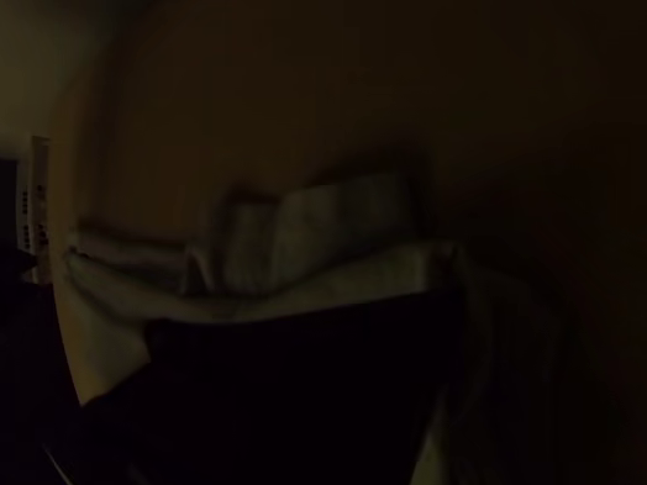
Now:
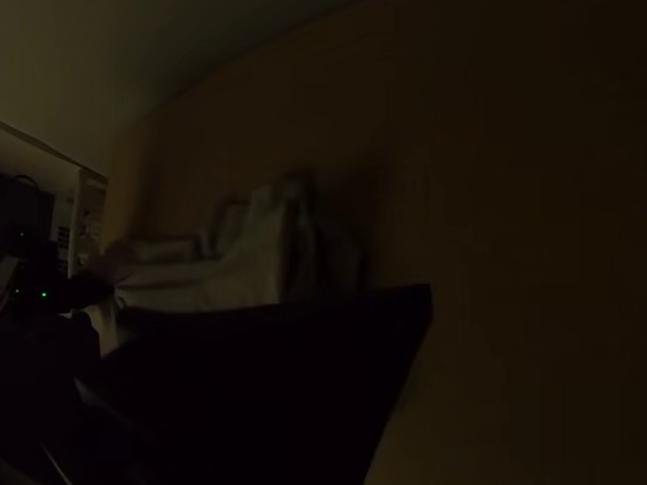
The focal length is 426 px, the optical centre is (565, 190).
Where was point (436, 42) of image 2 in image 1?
out of view
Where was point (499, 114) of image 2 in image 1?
[407, 109]
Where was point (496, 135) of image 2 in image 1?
[403, 144]
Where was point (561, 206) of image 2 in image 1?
[494, 269]
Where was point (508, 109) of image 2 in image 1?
[420, 101]
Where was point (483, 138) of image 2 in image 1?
[384, 148]
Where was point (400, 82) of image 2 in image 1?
[285, 50]
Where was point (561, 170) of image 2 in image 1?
[495, 212]
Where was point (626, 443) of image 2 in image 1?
out of view
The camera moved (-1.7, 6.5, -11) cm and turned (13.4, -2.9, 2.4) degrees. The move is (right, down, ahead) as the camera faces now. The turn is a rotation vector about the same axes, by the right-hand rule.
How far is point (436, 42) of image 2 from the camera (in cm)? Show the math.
Same point in image 1: out of view, so can't triangulate
Estimated depth: about 33.4 cm
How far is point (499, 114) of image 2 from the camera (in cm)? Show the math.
Same point in image 1: (407, 109)
Lens distortion: too large to triangulate
Estimated depth: about 30.4 cm
